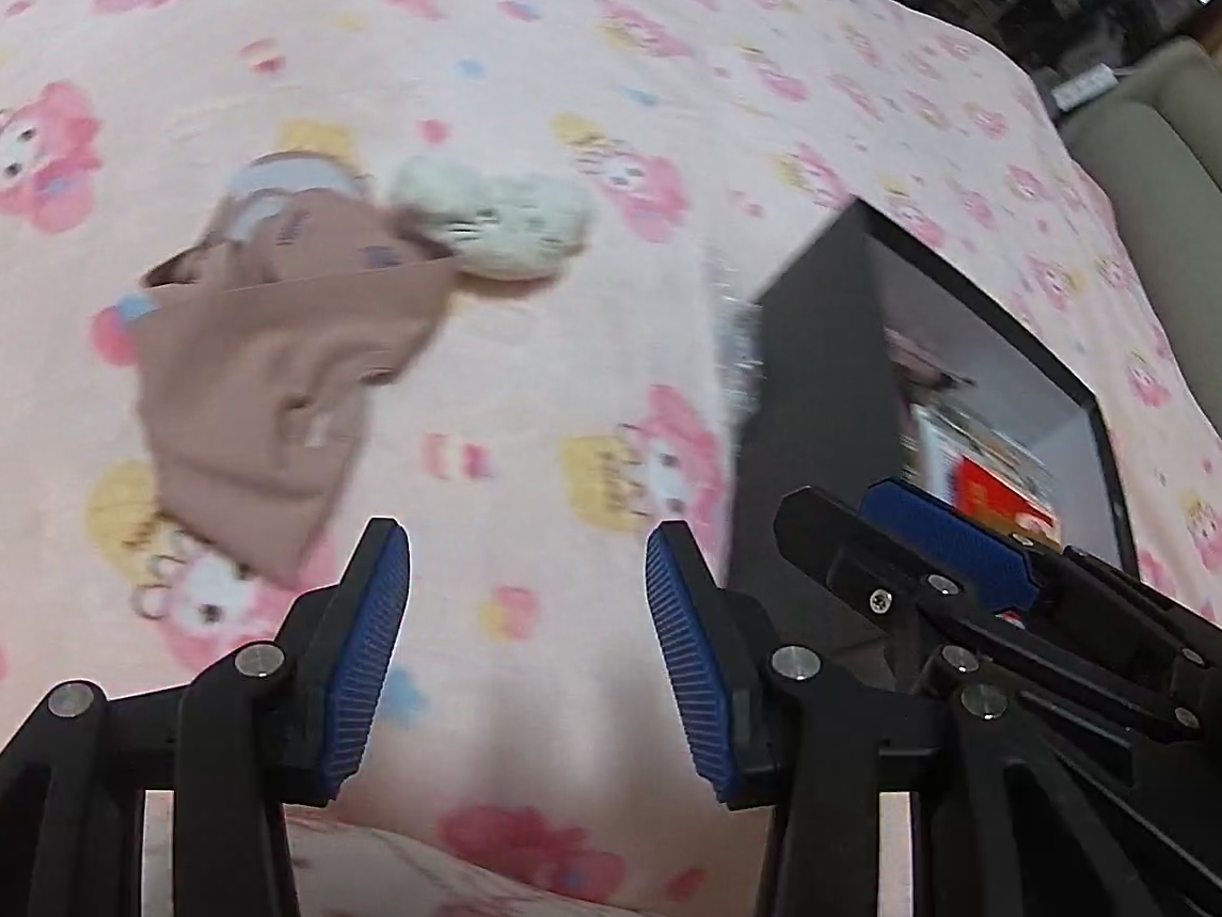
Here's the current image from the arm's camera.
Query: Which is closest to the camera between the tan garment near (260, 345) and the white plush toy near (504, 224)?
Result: the tan garment
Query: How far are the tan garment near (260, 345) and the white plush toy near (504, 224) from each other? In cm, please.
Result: approximately 12 cm
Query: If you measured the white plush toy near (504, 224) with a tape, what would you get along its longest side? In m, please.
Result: approximately 0.09 m
